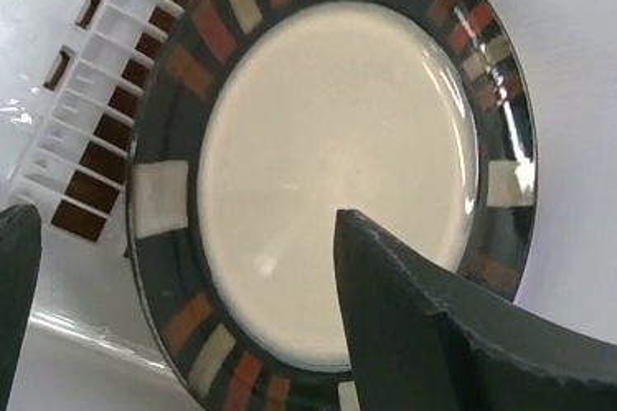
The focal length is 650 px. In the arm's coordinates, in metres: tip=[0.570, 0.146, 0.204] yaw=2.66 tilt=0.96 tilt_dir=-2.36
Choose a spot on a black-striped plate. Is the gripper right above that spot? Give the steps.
Black-striped plate: at (297, 408)
Where the gripper would land: (63, 188)
Gap right in the image ≈ 0.083 m
Gap up in the image ≈ -0.088 m
Image right, in the arm's axes = (cos(yaw), sin(yaw)) = (cos(2.66), sin(2.66)) = (-0.886, 0.463)
Image up, in the arm's axes = (-sin(yaw), cos(yaw)) = (-0.463, -0.886)
Move = gap right · image right + gap up · image up = 0.083 · (-0.886, 0.463) + (-0.088) · (-0.463, -0.886) = (-0.033, 0.116) m
Target = tip + move = (0.570, 0.146) + (-0.033, 0.116) = (0.537, 0.262) m
Length of the move = √((-0.033)² + 0.116²) = 0.121 m
Lined up (within 0.02 m)? 0.121 ≥ 0.02, so no
